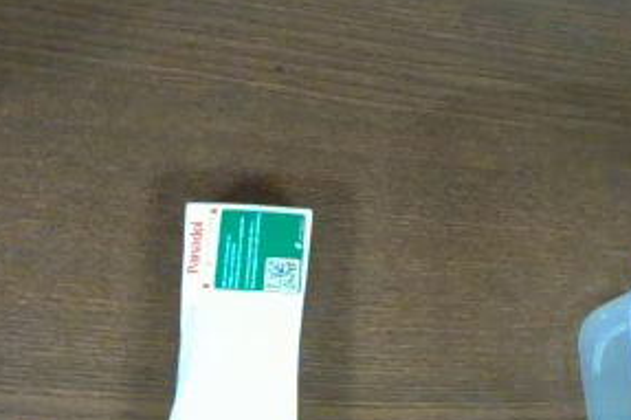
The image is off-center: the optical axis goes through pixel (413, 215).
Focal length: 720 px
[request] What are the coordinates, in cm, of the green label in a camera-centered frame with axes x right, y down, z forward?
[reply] (-6.0, 0.8, 28.7)
